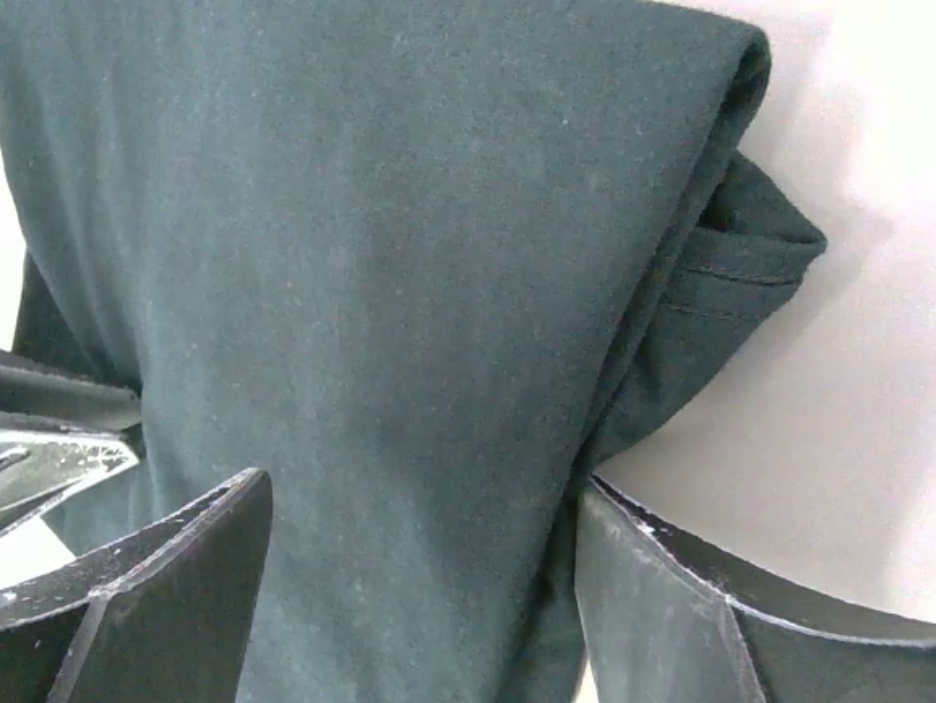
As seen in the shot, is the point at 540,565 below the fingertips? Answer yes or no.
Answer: Yes.
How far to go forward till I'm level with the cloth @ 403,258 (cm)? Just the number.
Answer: 3.8
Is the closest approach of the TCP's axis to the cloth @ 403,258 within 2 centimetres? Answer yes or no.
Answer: No.
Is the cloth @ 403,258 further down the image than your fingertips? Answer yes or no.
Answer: No.
